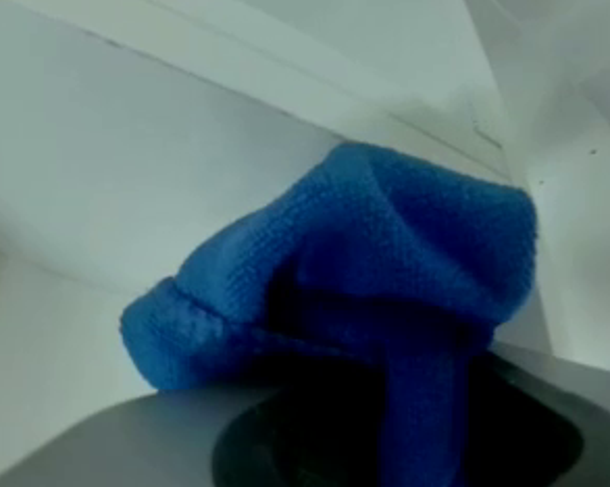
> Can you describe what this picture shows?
A crumpled blue cloth is at a dark gripper, with pale, plain surfaces behind it.
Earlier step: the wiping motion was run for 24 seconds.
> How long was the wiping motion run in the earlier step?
The wiping motion was run for 24 seconds.
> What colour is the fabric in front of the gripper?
Blue
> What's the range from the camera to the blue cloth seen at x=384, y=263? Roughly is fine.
about 74 mm
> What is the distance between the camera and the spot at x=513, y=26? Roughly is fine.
about 260 mm
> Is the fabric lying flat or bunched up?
Bunched up
